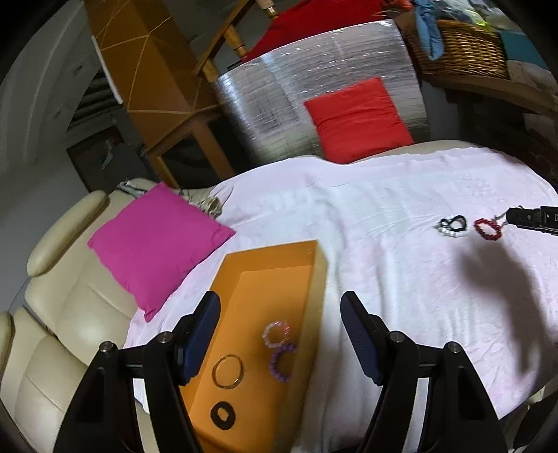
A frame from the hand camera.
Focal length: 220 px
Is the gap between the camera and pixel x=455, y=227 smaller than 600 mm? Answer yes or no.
Yes.
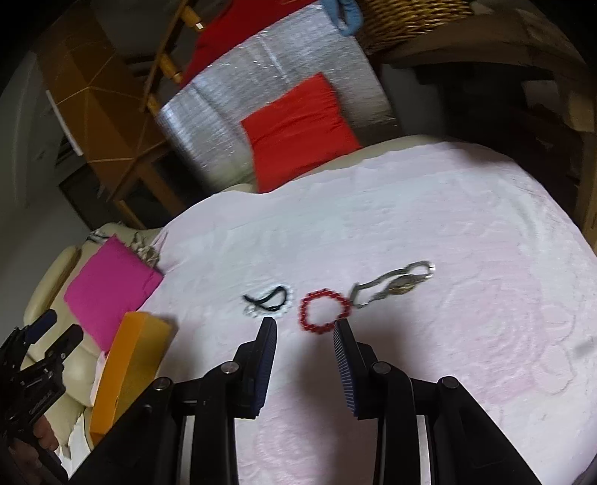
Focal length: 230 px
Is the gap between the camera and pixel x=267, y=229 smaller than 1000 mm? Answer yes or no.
Yes.
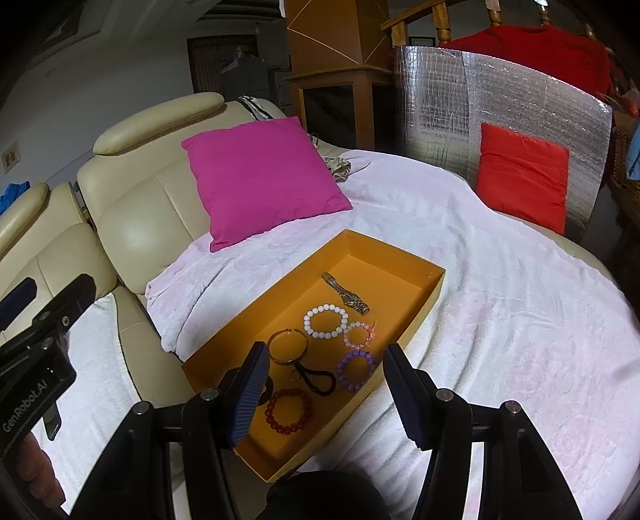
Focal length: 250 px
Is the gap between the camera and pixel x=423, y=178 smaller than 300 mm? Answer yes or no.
No.
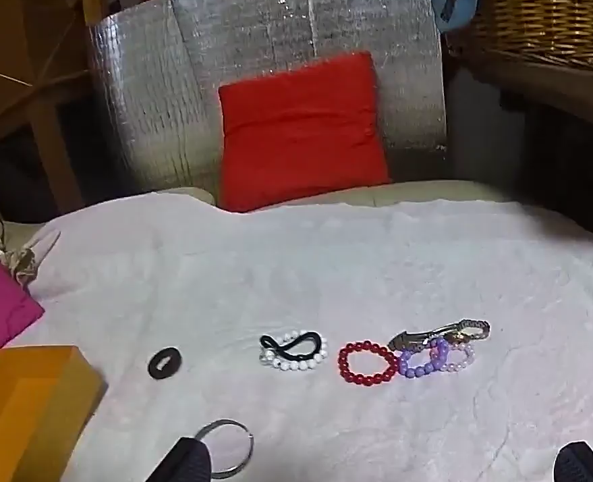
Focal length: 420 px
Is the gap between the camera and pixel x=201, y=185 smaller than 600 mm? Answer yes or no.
No.
